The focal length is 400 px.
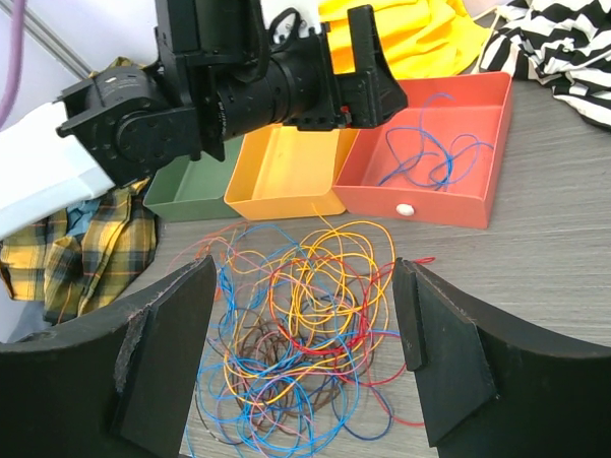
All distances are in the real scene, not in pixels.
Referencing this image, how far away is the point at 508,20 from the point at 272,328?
0.574 meters

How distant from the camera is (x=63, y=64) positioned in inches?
34.84

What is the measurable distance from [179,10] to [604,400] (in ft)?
0.920

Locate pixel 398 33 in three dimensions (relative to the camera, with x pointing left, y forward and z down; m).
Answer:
(-0.135, 0.572, -0.286)

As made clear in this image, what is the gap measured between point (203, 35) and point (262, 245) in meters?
0.369

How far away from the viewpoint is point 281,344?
1.626ft

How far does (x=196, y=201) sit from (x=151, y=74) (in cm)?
34.0

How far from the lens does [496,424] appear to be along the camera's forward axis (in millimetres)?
72

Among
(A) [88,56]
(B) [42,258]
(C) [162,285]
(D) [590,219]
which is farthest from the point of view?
(A) [88,56]

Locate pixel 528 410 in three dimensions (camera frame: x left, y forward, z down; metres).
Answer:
(-0.035, 0.062, 0.029)

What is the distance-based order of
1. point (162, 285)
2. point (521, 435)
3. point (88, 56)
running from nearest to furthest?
point (521, 435), point (162, 285), point (88, 56)

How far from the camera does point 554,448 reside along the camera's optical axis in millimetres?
60

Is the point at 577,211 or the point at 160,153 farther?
the point at 577,211

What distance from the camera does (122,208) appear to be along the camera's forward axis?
69.0cm

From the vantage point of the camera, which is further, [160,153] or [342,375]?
[342,375]

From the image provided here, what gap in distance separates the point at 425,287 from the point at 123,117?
227 millimetres

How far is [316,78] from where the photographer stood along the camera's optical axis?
13.55 inches

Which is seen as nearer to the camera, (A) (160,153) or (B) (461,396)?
(B) (461,396)

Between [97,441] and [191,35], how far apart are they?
0.825ft

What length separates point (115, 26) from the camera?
2.632 feet

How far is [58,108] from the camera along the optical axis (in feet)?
0.889

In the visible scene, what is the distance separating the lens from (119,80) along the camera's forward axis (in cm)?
27.6

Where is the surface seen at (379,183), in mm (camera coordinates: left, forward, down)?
(-104, 556, -64)
